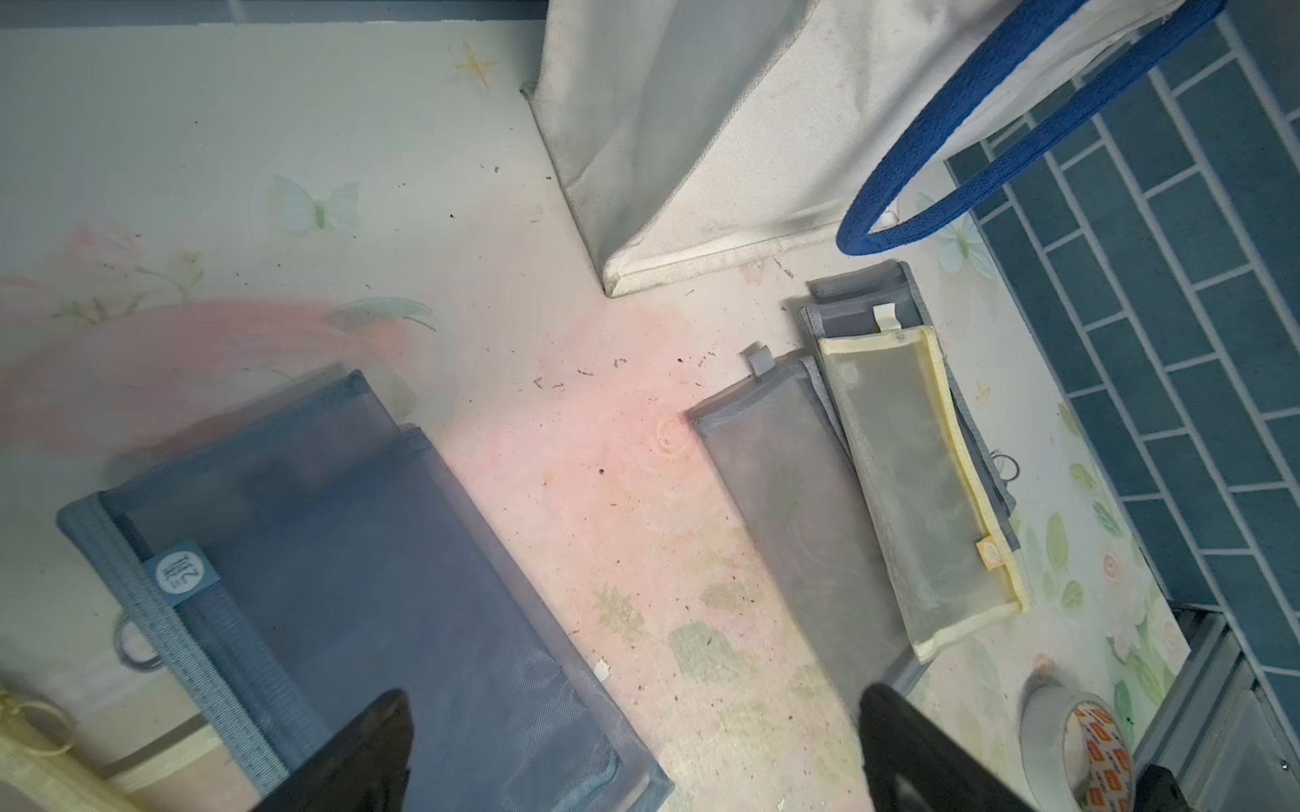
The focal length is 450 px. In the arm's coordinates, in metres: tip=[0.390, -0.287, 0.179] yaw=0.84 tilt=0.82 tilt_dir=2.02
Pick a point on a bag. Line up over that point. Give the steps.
Bag: at (668, 127)
Where the gripper would land: (525, 621)
Gap right in the image ≈ 0.049 m
Gap up in the image ≈ 0.233 m
Image right, in the arm's axes = (cos(yaw), sin(yaw)) = (cos(0.84), sin(0.84)) = (0.667, 0.745)
Image up, in the arm's axes = (-sin(yaw), cos(yaw)) = (-0.745, 0.667)
Move = gap right × image right + gap up × image up = 0.049 × (0.667, 0.745) + 0.233 × (-0.745, 0.667) = (-0.141, 0.192) m
Goal = tip + move = (0.390, -0.287) + (-0.141, 0.192) = (0.249, -0.095) m
Length of the move = √((-0.141)² + 0.192²) = 0.238 m
Already lined up (within 0.02 m)? 0.238 ≥ 0.02, so no
